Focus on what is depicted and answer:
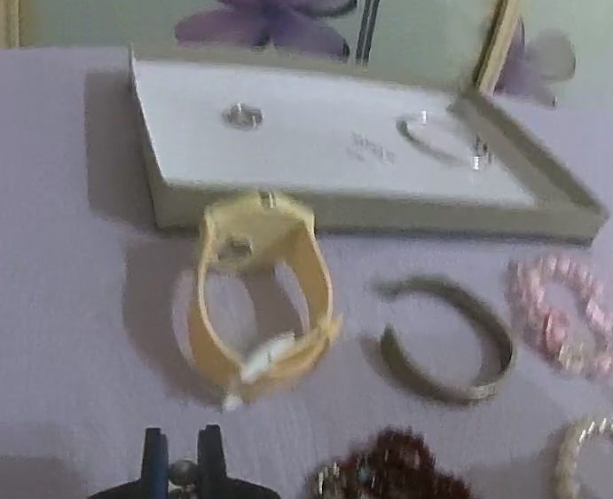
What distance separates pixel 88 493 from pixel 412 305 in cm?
15.9

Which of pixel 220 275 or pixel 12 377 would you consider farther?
pixel 220 275

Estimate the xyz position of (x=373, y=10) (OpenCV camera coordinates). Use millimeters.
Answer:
(124, -385, 824)

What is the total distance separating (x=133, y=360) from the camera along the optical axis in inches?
7.02

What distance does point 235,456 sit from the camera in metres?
0.16

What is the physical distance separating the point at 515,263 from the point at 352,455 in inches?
6.99

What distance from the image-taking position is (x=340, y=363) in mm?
204

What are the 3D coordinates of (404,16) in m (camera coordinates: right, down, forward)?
(0.178, -0.387, 0.847)

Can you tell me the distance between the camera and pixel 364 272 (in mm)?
251

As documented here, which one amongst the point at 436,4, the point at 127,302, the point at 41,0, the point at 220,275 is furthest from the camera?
the point at 436,4

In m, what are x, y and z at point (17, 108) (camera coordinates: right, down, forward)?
(-0.176, -0.094, 0.301)

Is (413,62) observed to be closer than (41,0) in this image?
No

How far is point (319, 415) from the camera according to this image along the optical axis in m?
0.18

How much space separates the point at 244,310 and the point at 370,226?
0.288 ft

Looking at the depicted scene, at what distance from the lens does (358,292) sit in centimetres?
23.9

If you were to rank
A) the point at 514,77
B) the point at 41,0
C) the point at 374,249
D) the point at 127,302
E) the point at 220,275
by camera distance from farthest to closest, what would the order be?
the point at 514,77 → the point at 41,0 → the point at 374,249 → the point at 220,275 → the point at 127,302

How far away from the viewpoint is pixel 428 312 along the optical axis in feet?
0.79

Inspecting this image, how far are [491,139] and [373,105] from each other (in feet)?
0.34

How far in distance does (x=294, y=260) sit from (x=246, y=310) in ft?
0.09

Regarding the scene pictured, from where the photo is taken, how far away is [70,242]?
0.708 feet

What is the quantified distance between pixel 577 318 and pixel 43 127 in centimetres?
32.2

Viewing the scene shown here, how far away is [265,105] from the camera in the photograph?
1.210 ft

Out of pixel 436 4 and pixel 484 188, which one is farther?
pixel 436 4
